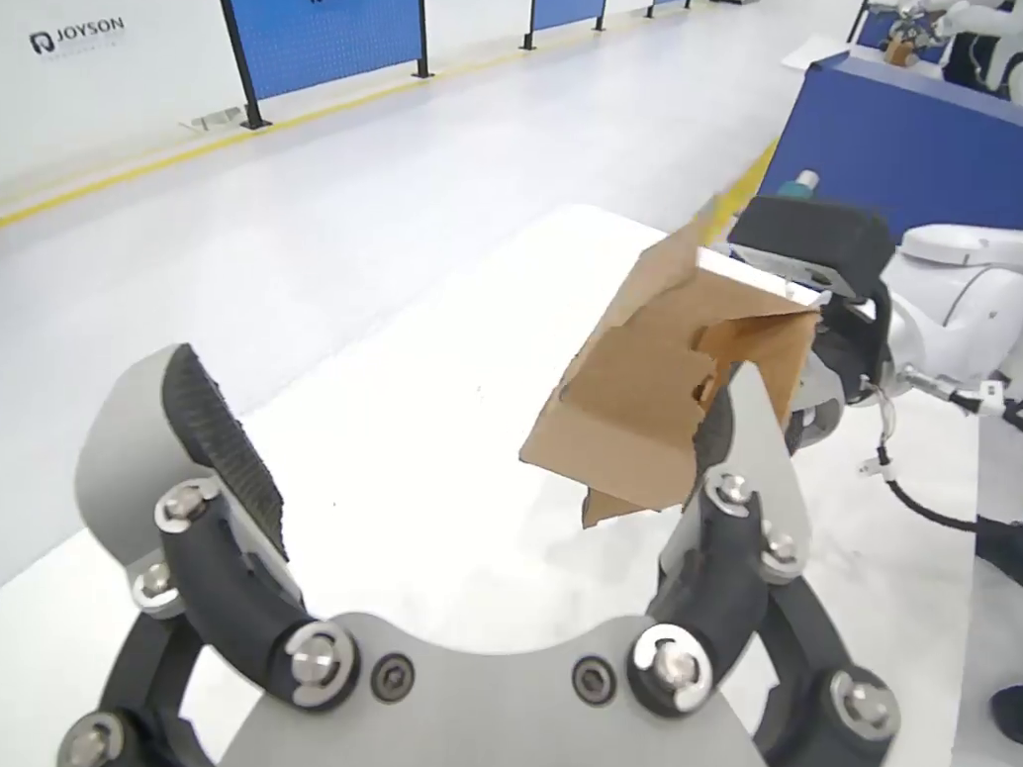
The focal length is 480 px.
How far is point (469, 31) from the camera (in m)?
3.507
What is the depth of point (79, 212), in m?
1.917
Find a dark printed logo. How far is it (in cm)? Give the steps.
Pixel: (78, 38)
Endpoints: (32, 47), (123, 29)
Size in pixels = √((123 - 32)² + (47 - 29)²) = 93 px
Real size ≈ 36.3 cm
Distance = focal length × real size / size in pixels = 480 × 36.3 / 93 = 187.4 cm
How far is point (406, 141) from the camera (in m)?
2.570
